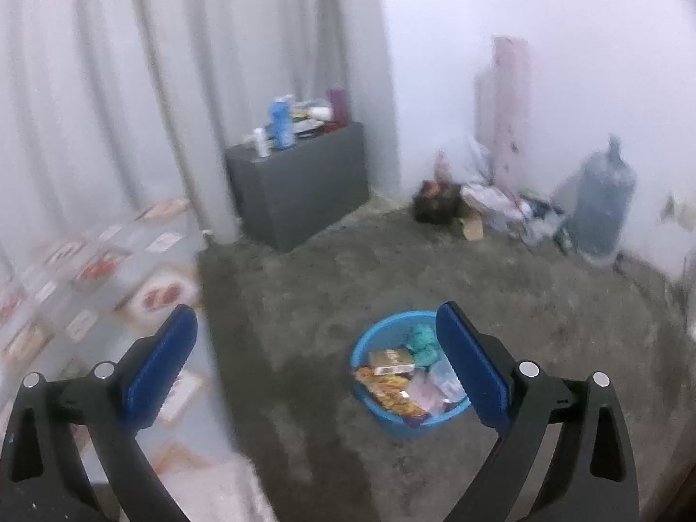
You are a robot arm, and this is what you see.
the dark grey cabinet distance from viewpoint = 117.3 cm
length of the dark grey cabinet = 62.0 cm
